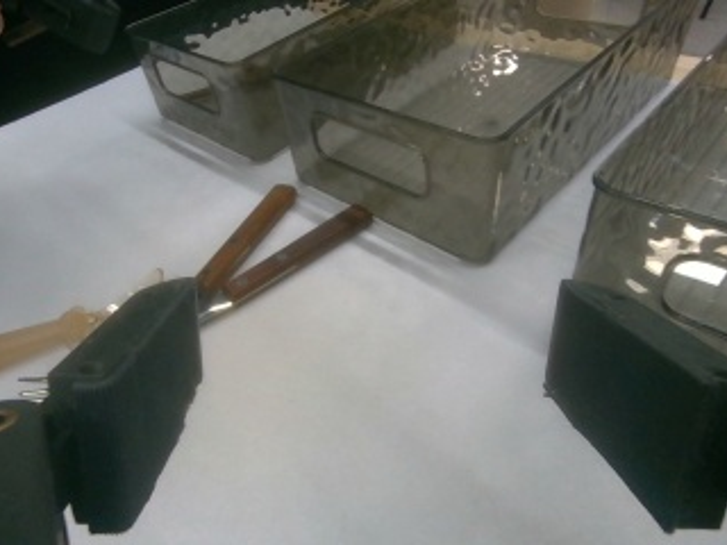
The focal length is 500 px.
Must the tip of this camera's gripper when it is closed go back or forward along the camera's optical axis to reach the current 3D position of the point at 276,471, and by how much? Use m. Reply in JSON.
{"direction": "forward", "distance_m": 0.084}

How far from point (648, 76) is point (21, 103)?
3.678 feet

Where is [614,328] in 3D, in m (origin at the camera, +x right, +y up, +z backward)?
(0.041, -0.009, -0.084)

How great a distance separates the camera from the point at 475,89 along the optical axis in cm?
40.3

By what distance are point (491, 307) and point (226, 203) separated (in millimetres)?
189

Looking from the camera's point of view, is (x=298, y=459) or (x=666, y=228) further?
(x=298, y=459)

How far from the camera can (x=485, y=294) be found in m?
0.254

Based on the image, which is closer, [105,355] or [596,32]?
[105,355]

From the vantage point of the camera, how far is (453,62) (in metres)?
0.424

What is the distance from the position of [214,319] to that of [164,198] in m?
0.131

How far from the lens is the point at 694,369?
70 millimetres

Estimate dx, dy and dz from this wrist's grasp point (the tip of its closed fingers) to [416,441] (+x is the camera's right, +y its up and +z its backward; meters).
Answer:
(0.020, -0.062, -0.088)

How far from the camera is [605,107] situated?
29.8 cm

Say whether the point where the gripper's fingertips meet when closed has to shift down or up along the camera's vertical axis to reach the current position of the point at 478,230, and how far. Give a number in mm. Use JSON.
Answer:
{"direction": "up", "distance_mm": 27}

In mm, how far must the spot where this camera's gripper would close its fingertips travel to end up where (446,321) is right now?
137

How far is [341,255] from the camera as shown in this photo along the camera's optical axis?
11.15 inches

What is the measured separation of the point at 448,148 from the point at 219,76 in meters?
0.182

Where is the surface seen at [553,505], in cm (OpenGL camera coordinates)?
(6.7, -8.3, -18.1)

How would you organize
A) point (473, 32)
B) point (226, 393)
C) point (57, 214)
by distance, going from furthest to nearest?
point (473, 32) → point (57, 214) → point (226, 393)

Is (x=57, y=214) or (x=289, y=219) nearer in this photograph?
(x=289, y=219)

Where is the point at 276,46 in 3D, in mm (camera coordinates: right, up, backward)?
(-58, 150, -323)

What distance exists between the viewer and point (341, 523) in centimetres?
18.1

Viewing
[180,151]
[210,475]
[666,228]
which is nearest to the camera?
[666,228]

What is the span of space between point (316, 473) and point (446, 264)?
5.09 inches

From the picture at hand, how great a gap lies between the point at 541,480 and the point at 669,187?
7.74 inches

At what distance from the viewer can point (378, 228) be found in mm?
297

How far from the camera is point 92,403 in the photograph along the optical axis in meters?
0.060
